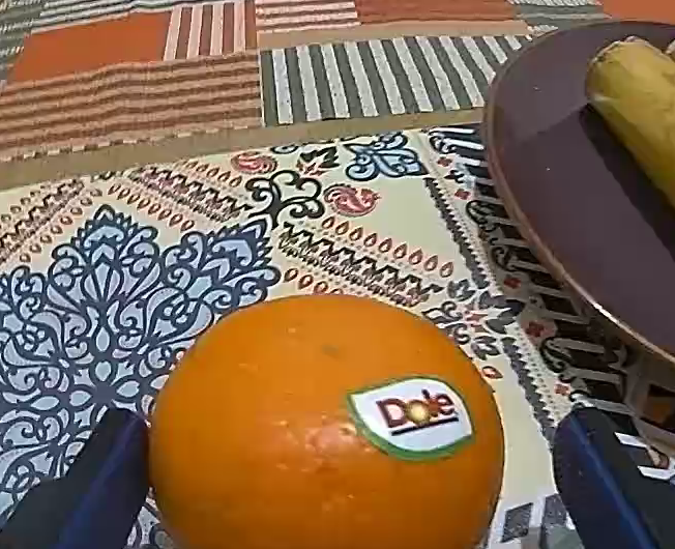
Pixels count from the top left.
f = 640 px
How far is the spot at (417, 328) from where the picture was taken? Roughly 116 mm.
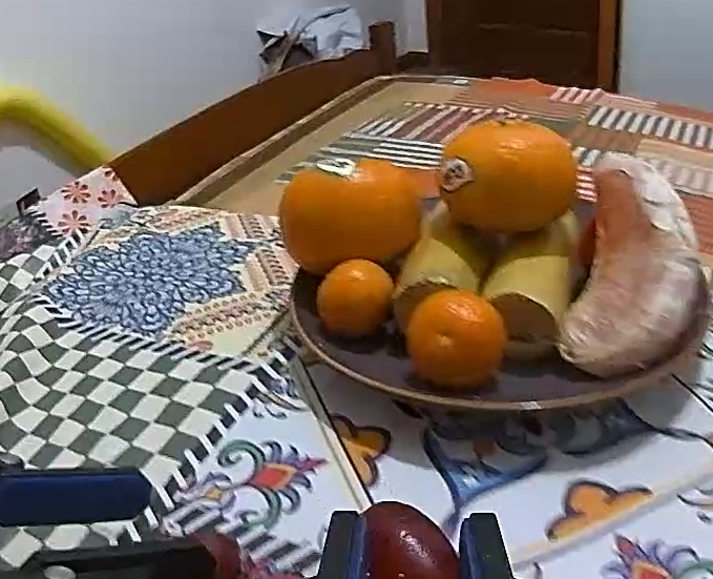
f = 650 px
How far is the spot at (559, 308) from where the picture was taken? Roughly 251 mm.
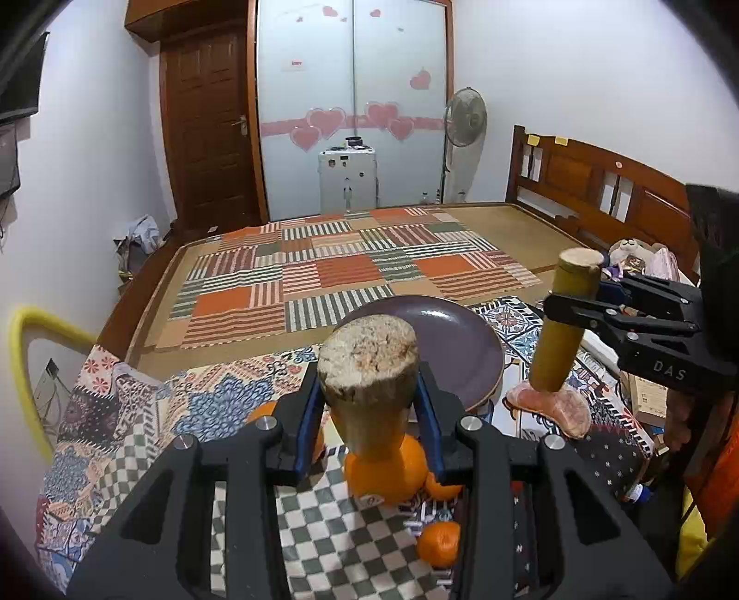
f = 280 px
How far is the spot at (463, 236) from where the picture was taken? Roughly 1113 mm.
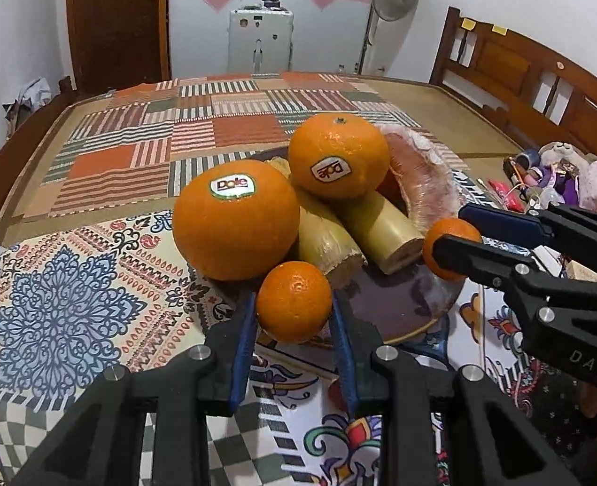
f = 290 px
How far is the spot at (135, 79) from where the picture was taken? Roughly 1932 mm.
